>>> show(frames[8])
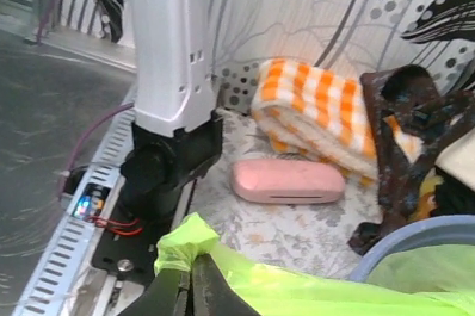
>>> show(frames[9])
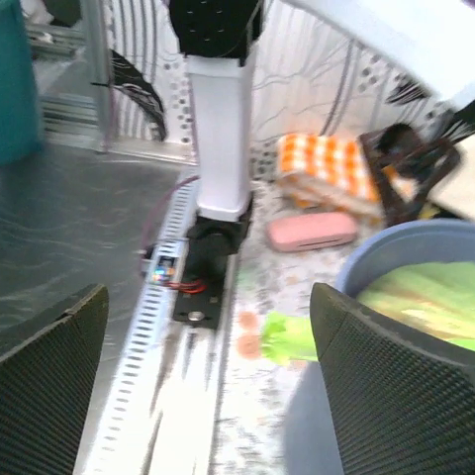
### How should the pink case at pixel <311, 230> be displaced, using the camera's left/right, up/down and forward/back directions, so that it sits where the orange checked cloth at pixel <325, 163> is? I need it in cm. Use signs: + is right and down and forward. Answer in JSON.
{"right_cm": 4, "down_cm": -12, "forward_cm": 5}

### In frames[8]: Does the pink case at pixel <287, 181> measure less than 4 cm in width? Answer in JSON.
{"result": false}

